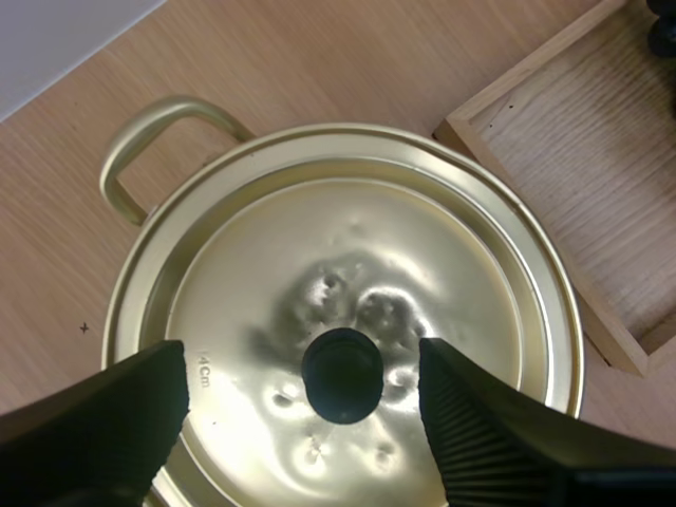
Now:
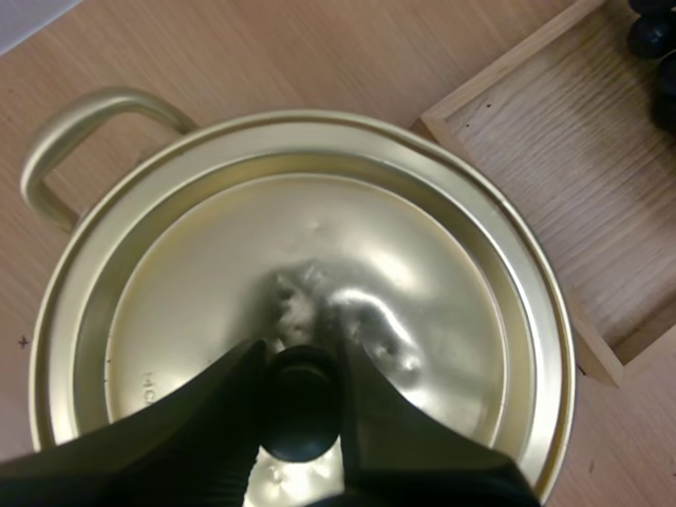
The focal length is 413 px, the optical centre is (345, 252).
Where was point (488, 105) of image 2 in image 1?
[510, 106]
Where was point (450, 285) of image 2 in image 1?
[475, 271]
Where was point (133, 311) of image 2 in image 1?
[188, 294]
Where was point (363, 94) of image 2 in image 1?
[392, 98]
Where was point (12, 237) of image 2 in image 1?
[75, 233]
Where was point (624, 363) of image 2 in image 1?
[649, 353]
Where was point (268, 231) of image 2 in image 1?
[308, 222]
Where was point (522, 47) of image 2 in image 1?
[543, 50]
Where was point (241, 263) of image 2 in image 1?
[283, 251]
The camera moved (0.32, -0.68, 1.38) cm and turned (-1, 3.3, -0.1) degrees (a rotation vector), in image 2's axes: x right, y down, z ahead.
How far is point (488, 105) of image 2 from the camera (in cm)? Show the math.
Match in image 1: (510, 106)
Lens distortion: small
With the camera's turn undone = (510, 106) rotated by (1, -3.3, 0.1) degrees = (484, 101)
Shift in x = 484 - 488 = -4 px, too small to triangulate
Depth ≈ 20.7 cm
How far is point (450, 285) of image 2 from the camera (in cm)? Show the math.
Match in image 1: (475, 271)
Lens distortion: small
With the camera's turn undone = (475, 271) rotated by (1, -3.3, 0.1) degrees = (449, 264)
Shift in y = 264 - 285 = -21 px
Pixels from centre = 264 - 252 = 12 px
Depth = (focal length × move down - pixels from centre × move ahead) / shift = (413 × (-0.68) - 12 × 1.38) / (-21) = (-280.84 - 16.56) / (-21) = -297.4 / (-21) = 14.2 cm
